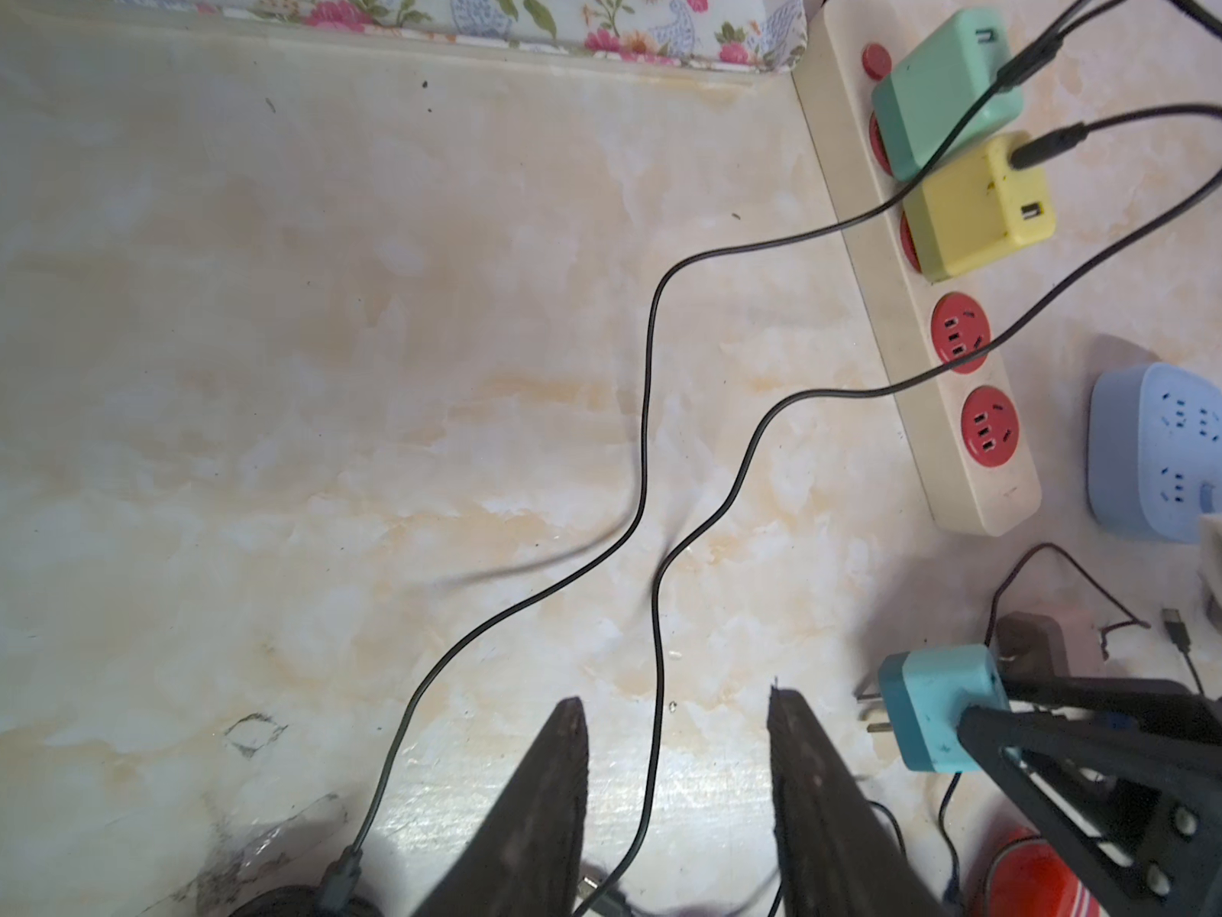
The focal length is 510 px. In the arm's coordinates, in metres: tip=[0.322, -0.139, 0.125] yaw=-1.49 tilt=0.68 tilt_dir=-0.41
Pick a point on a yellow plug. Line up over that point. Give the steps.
Yellow plug: pixel (980, 212)
Spot straight below the gripper: (568, 617)
Offset right in the picture ≈ 0.145 m
Offset up in the picture ≈ 0.146 m
Picture right, in the arm's axes = (cos(yaw), sin(yaw)) = (cos(-1.49), sin(-1.49)) = (0.081, -0.997)
Picture up, in the arm's axes = (-sin(yaw), cos(yaw)) = (0.997, 0.081)
Move = offset right * picture right + offset up * picture up = 0.145 * (0.081, -0.997) + 0.146 * (0.997, 0.081) = (0.157, -0.133) m
Goal = tip + move = (0.322, -0.139) + (0.157, -0.133) = (0.479, -0.272) m
Distance to move = sqrt(0.157^2 + (-0.133)^2) = 0.206 m
Already lined up (within 0.02 m)? 0.206 >= 0.02, so no
